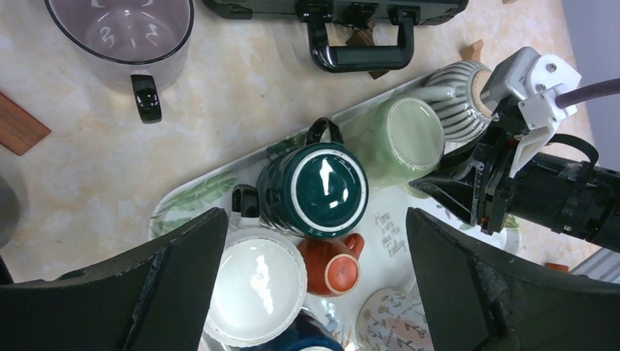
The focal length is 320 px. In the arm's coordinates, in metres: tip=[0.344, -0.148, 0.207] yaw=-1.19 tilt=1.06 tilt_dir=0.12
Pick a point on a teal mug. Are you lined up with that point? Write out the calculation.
Teal mug: pixel (313, 183)
Where the gripper would land if lowered straight down: (257, 217)
Offset right in the picture: about 0.043 m
Offset up in the picture: about 0.028 m
Picture right, in the arm's axes = (cos(yaw), sin(yaw)) = (cos(-1.19), sin(-1.19)) = (0.372, -0.928)
Picture up, in the arm's axes = (-sin(yaw), cos(yaw)) = (0.928, 0.372)
Move = offset right * picture right + offset up * picture up = 0.043 * (0.372, -0.928) + 0.028 * (0.928, 0.372) = (0.042, -0.029) m
New position = tip + move = (0.344, -0.148) + (0.042, -0.029) = (0.386, -0.177) m
Distance to move = sqrt(0.042^2 + (-0.029)^2) = 0.051 m
Lined up (within 0.02 m)? 0.051 >= 0.02, so no
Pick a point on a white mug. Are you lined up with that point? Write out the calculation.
White mug: pixel (392, 325)
Where the gripper would land if lowered straight down: (257, 217)
Offset right in the picture: about 0.149 m
Offset up in the picture: about -0.109 m
Picture right, in the arm's axes = (cos(yaw), sin(yaw)) = (cos(-1.19), sin(-1.19)) = (0.372, -0.928)
Picture up, in the arm's axes = (-sin(yaw), cos(yaw)) = (0.928, 0.372)
Move = offset right * picture right + offset up * picture up = 0.149 * (0.372, -0.928) + (-0.109) * (0.928, 0.372) = (-0.046, -0.179) m
New position = tip + move = (0.344, -0.148) + (-0.046, -0.179) = (0.298, -0.327) m
Distance to move = sqrt((-0.046)^2 + (-0.179)^2) = 0.185 m
Lined up (within 0.02 m)? 0.185 >= 0.02, so no
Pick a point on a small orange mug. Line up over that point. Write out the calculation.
Small orange mug: pixel (330, 255)
Where the gripper would land if lowered straight down: (257, 217)
Offset right in the picture: about 0.076 m
Offset up in the picture: about -0.035 m
Picture right, in the arm's axes = (cos(yaw), sin(yaw)) = (cos(-1.19), sin(-1.19)) = (0.372, -0.928)
Picture up, in the arm's axes = (-sin(yaw), cos(yaw)) = (0.928, 0.372)
Move = offset right * picture right + offset up * picture up = 0.076 * (0.372, -0.928) + (-0.035) * (0.928, 0.372) = (-0.004, -0.084) m
New position = tip + move = (0.344, -0.148) + (-0.004, -0.084) = (0.340, -0.232) m
Distance to move = sqrt((-0.004)^2 + (-0.084)^2) = 0.084 m
Lined up before the move (within 0.02 m)? 0.084 >= 0.02, so no
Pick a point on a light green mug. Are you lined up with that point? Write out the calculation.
Light green mug: pixel (395, 139)
Where the gripper would land if lowered straight down: (257, 217)
Offset right in the picture: about 0.122 m
Offset up in the picture: about 0.072 m
Picture right, in the arm's axes = (cos(yaw), sin(yaw)) = (cos(-1.19), sin(-1.19)) = (0.372, -0.928)
Picture up, in the arm's axes = (-sin(yaw), cos(yaw)) = (0.928, 0.372)
Move = offset right * picture right + offset up * picture up = 0.122 * (0.372, -0.928) + 0.072 * (0.928, 0.372) = (0.112, -0.086) m
New position = tip + move = (0.344, -0.148) + (0.112, -0.086) = (0.456, -0.234) m
Distance to move = sqrt(0.112^2 + (-0.086)^2) = 0.141 m
Lined up (within 0.02 m)? 0.141 >= 0.02, so no
